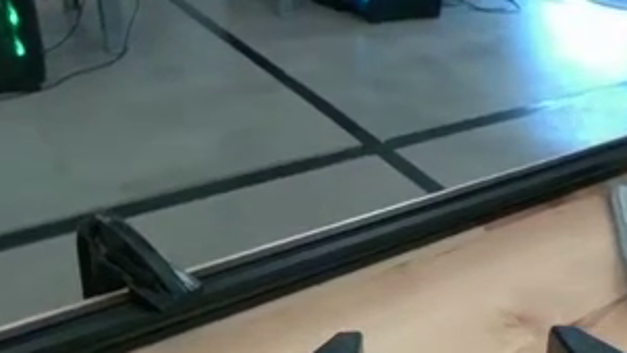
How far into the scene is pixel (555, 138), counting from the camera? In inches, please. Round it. 94 inches or so.
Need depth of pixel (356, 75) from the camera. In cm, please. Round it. Looks like 278 centimeters.
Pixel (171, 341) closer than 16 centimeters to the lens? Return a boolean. False
